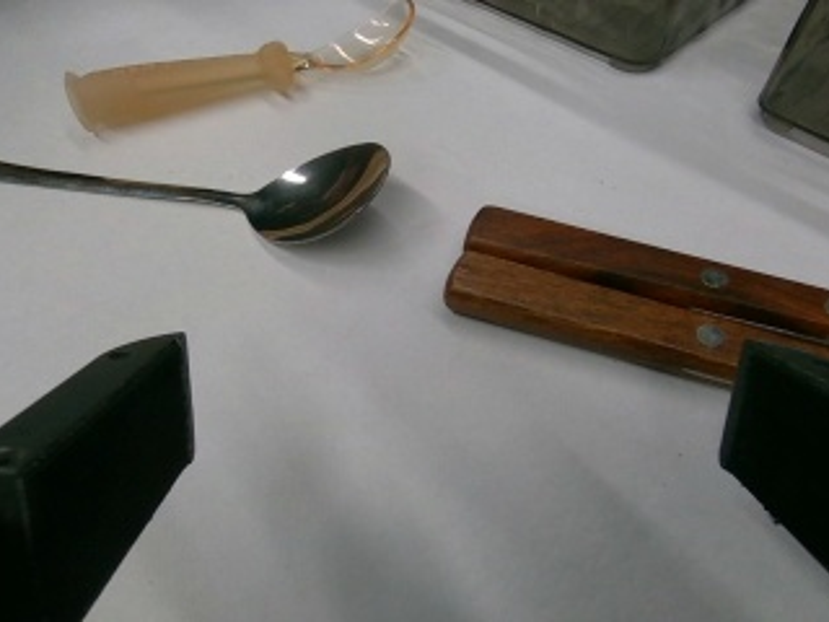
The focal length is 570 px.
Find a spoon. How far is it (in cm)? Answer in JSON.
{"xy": [123, 97], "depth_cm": 19.8}
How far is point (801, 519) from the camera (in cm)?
7.3
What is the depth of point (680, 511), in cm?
11.2
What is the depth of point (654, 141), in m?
0.177
